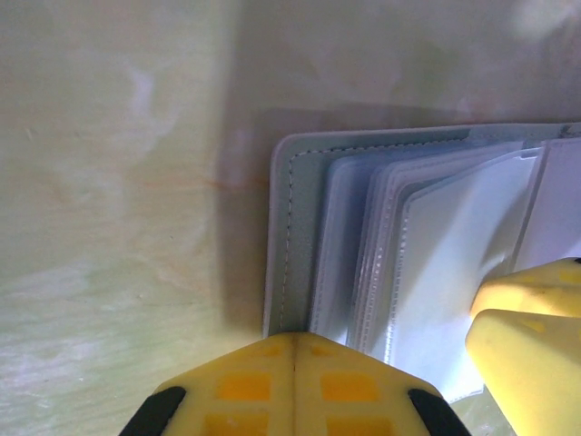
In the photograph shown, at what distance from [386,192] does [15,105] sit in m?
0.069

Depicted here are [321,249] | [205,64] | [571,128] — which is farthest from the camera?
[571,128]

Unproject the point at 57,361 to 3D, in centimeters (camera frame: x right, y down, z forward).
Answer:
(-4.5, 2.8, 6.8)

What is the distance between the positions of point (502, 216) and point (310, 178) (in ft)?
0.240

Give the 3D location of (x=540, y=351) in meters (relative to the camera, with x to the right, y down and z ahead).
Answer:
(0.059, 0.032, 0.084)

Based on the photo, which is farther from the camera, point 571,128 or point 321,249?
point 571,128

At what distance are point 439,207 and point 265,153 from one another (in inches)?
1.92

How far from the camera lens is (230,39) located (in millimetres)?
62

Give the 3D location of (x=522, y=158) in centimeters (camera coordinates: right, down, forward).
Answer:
(7.3, -1.9, 11.1)

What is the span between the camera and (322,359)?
0.246 ft

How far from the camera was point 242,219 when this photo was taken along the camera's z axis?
76mm

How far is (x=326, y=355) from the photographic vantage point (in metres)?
0.077

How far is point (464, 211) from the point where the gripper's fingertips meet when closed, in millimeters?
57

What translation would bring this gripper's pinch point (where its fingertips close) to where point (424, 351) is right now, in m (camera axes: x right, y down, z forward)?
(0.043, 0.014, 0.021)

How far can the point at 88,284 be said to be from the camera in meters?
0.066

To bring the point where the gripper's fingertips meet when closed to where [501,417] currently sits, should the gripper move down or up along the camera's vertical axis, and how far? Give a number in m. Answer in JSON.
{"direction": "down", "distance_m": 0.083}

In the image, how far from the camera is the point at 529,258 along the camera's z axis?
13.9 centimetres

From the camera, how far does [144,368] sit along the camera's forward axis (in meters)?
0.078

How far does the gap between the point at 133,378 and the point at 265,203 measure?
1.90 inches

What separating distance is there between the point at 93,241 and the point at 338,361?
0.053m

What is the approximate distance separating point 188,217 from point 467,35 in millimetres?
80

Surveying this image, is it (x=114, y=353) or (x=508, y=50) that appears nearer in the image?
(x=114, y=353)

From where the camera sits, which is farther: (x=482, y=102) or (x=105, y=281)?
(x=482, y=102)

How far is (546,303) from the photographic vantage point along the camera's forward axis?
0.351 feet

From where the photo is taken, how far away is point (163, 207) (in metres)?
0.068

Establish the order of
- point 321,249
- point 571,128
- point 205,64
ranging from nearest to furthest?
point 205,64 < point 321,249 < point 571,128

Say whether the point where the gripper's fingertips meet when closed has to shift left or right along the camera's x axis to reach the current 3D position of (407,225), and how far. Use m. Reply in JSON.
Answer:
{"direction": "right", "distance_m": 0.028}
